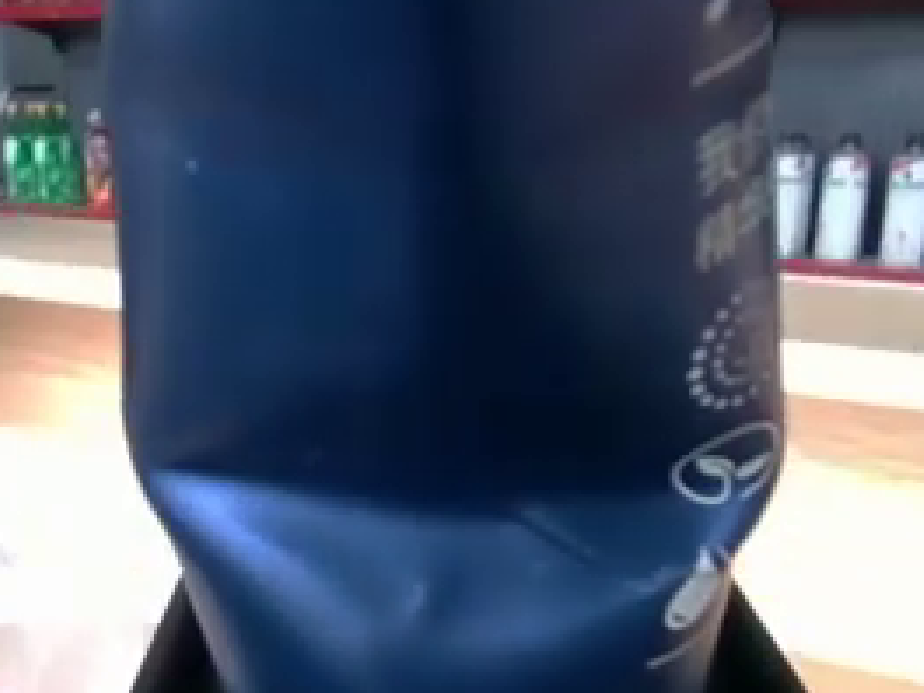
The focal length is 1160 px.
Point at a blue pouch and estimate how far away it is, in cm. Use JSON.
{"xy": [442, 26], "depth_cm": 4.6}
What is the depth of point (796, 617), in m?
0.566
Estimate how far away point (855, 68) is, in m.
1.733
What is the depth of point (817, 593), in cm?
55.7
